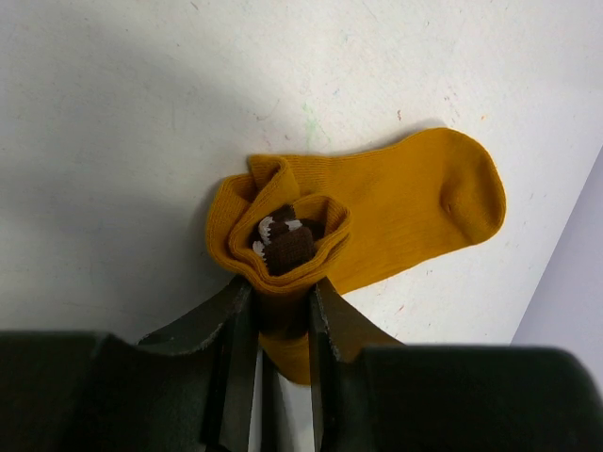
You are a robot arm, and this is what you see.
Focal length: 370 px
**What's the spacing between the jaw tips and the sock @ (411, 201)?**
9.6 centimeters

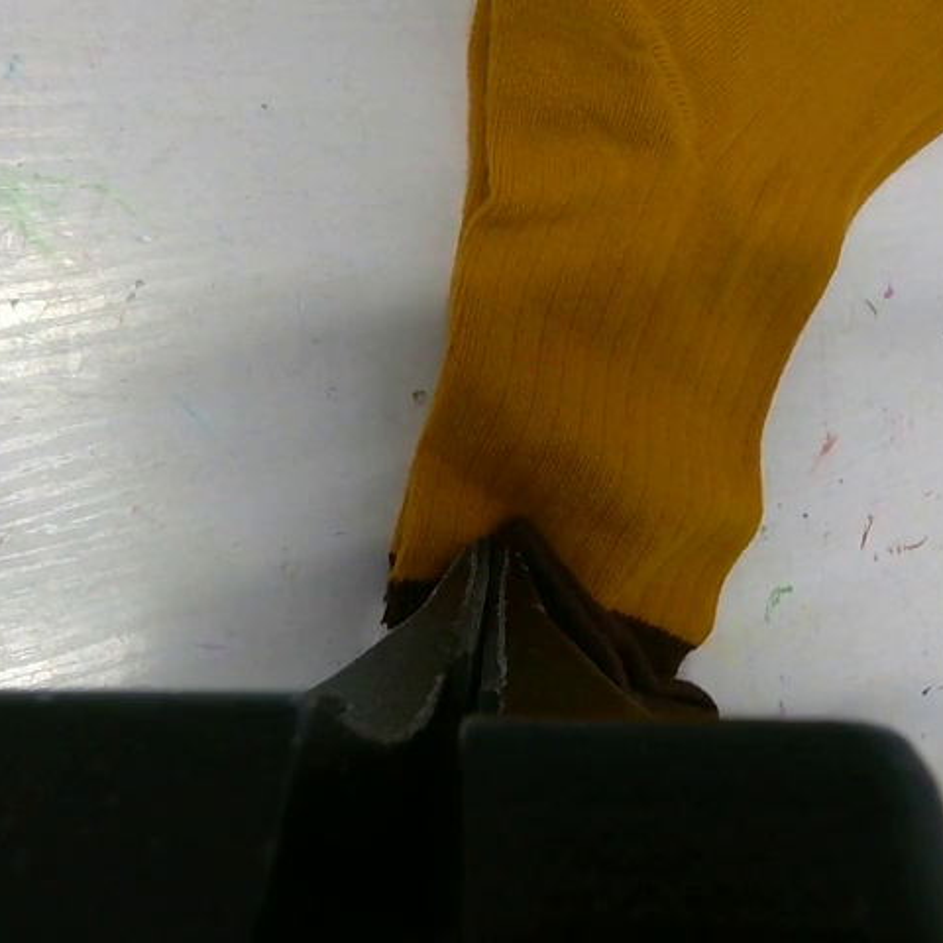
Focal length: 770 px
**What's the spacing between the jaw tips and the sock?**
9.3 centimeters

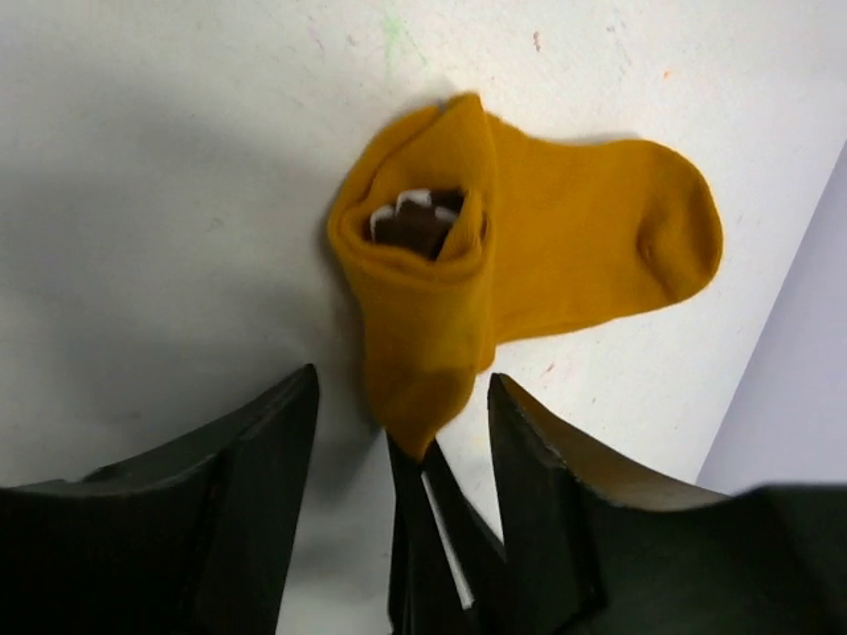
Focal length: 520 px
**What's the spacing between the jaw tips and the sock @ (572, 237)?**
10.6 centimeters

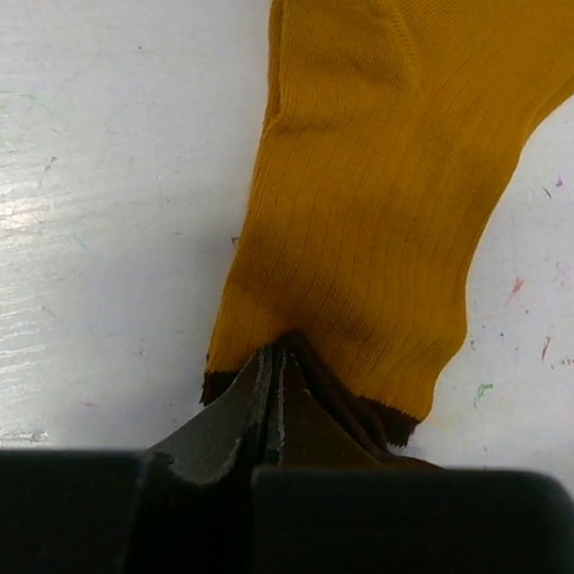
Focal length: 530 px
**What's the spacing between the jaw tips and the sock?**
9.7 centimeters

